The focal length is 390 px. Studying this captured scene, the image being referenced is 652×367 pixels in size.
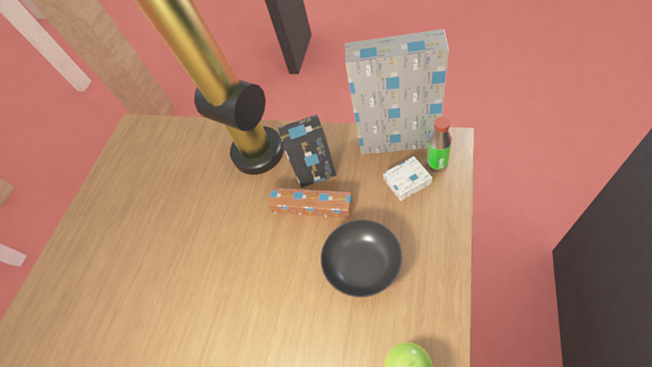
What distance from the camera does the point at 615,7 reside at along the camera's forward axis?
1.998 meters

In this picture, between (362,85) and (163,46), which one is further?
(163,46)

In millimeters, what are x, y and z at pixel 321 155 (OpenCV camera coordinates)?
(-10, -61, 849)

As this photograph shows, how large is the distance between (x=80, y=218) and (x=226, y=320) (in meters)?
0.516

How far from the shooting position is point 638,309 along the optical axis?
2.721ft

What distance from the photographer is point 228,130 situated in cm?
88.5

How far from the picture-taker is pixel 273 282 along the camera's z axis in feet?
2.673

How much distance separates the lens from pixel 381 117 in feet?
2.738

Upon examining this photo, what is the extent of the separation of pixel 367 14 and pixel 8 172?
223.4 centimetres

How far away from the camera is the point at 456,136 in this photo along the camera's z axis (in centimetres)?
92.7

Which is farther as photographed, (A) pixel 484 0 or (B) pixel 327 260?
(A) pixel 484 0

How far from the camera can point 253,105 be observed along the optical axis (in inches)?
32.68

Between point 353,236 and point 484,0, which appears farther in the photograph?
point 484,0

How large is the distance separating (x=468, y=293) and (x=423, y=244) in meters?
0.125

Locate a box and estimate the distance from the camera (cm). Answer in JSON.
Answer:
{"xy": [311, 202], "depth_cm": 85.7}

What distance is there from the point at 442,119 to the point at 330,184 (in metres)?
0.294

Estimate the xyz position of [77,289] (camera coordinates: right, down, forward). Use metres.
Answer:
(-0.570, 0.243, 0.891)

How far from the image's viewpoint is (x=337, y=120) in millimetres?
1930

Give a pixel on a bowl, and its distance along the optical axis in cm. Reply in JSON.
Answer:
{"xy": [361, 258], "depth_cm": 80.4}
